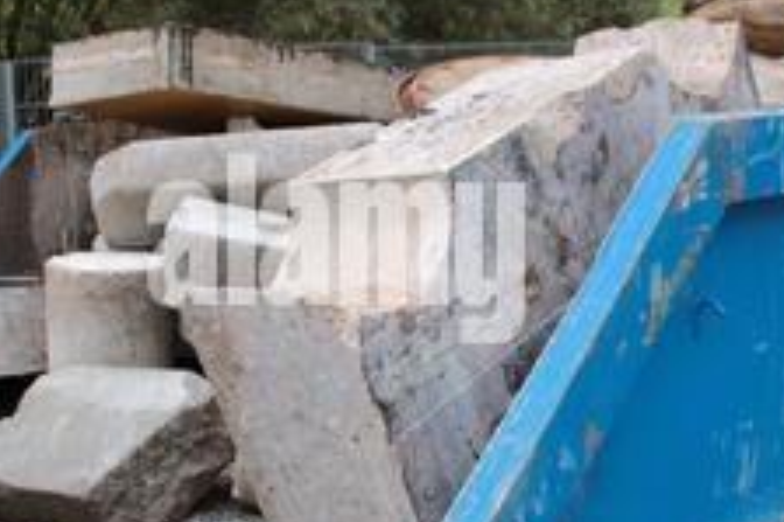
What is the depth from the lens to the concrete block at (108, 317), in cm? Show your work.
Edge pixels: (43, 319), (174, 320)
Physical size across the view ≈ 26.8 cm
Apparent size = √((174 − 43)² + (320 − 319)²) = 131 px
Focal length ≈ 1280 px
Depth = focal length × physical size / apparent size = 1280 × 26.8 / 131 = 261.9 cm
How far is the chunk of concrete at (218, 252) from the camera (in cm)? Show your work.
Edge pixels: (158, 244), (285, 244)
Physical size across the view ≈ 24.6 cm
Apparent size = 285 − 158 = 127 px
Depth = focal length × physical size / apparent size = 1280 × 24.6 / 127 = 247.9 cm
